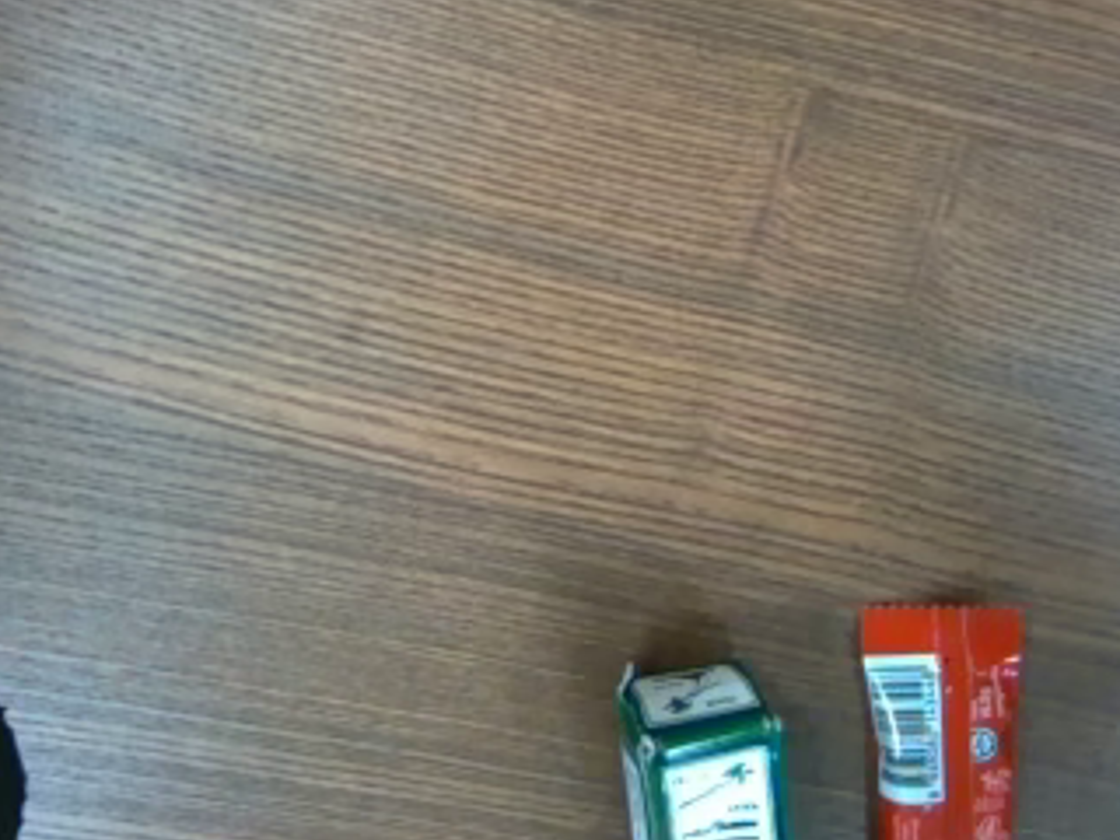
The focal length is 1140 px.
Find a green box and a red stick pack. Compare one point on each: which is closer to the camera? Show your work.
Green box: pixel (705, 740), depth ≈ 22.2 cm
Red stick pack: pixel (939, 645), depth ≈ 24.7 cm
Depths: 22.2 < 24.7
Closer: green box
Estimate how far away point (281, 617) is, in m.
0.238
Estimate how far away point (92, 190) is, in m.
0.225
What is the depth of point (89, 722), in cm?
23.6
